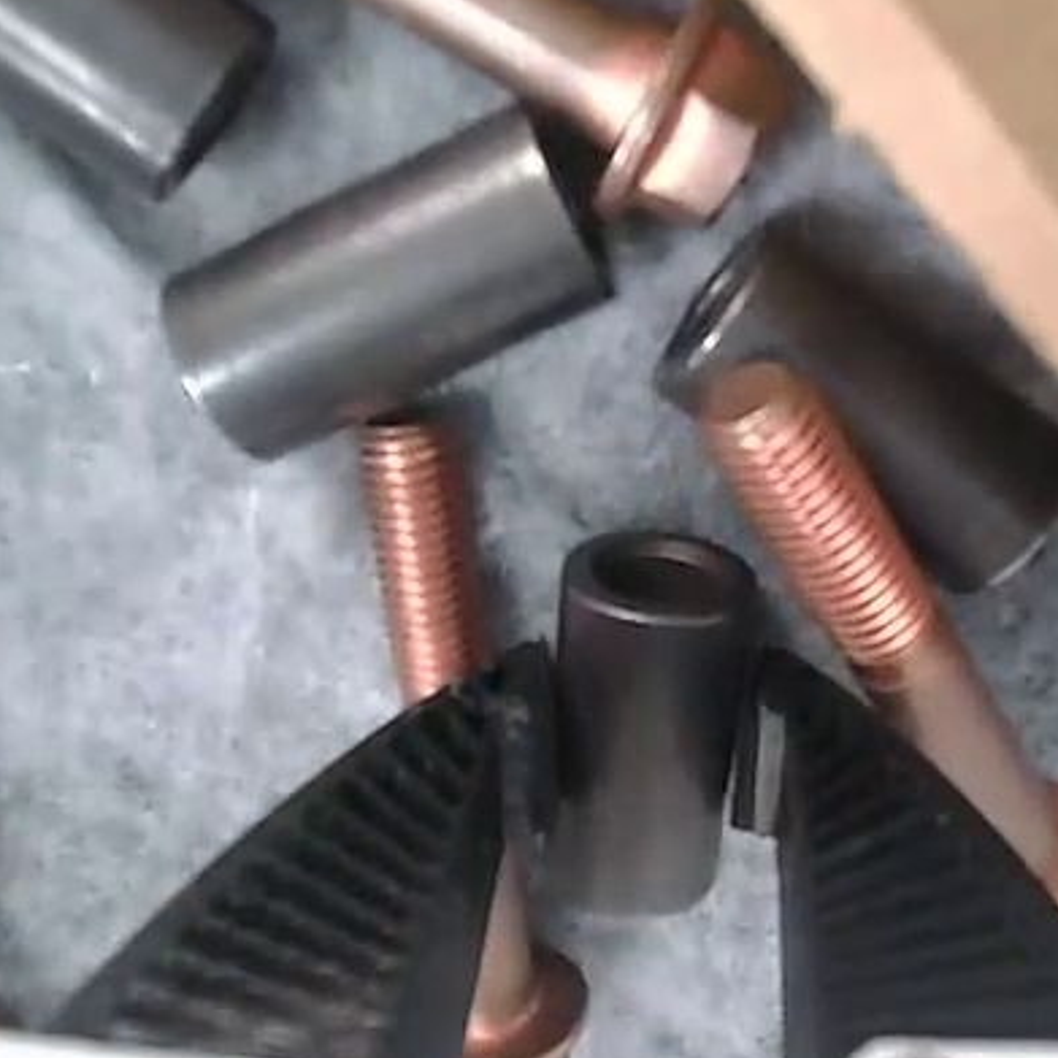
What is the length of the short dark sleeve at its widest or tallest, whichever is longer? [inches] Answer in a sentence.
Answer:
Based on the photo, the length of the short dark sleeve is estimated at 1.4 inches.
distance camera the short dark sleeve
[inches] Answer in a sentence.
Answer:
The range from the camera to the short dark sleeve is 4.2 inches.
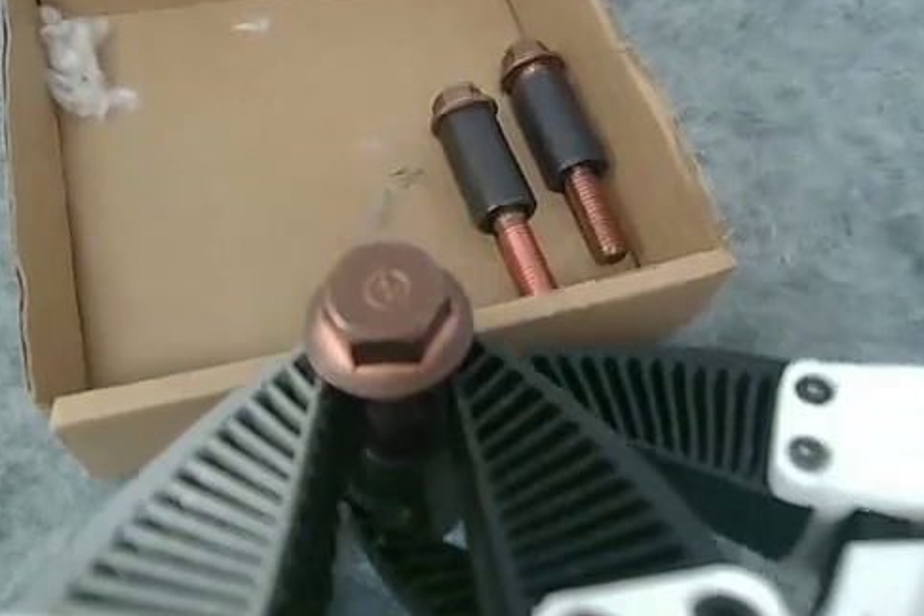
distance camera the bolt
[inches] Answer in a sentence.
Answer:
The range from the camera to the bolt is 4.0 inches.
